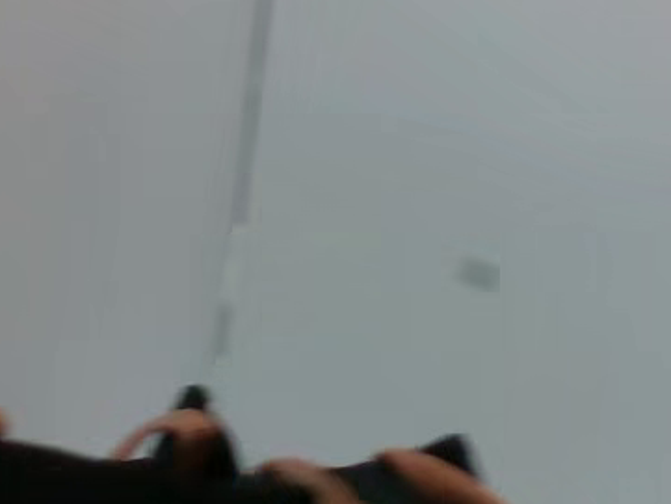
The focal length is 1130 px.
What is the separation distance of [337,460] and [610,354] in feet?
0.719

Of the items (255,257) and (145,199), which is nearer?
(145,199)

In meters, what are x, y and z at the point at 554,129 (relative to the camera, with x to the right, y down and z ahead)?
(0.159, -0.089, 0.862)

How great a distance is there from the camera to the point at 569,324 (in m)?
0.849

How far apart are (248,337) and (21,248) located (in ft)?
0.947

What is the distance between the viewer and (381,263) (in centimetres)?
88.8

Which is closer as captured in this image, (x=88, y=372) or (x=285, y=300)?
(x=88, y=372)

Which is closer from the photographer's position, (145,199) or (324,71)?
(145,199)

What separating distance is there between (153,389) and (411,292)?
212 mm

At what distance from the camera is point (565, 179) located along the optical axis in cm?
85.7

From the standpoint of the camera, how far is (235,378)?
913 mm

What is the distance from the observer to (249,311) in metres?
0.913

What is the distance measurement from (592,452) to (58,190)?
427mm

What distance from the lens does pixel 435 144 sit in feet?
2.897

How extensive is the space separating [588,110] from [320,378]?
0.282 metres

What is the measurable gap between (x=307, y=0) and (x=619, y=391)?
1.259 feet

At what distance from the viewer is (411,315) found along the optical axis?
2.883 ft

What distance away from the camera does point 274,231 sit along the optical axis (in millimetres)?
912

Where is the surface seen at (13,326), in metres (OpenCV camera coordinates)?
(-0.191, 0.044, 0.660)

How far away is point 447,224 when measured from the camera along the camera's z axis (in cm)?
87.7

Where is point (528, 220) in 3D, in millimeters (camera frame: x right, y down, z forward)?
(142, -23, 861)
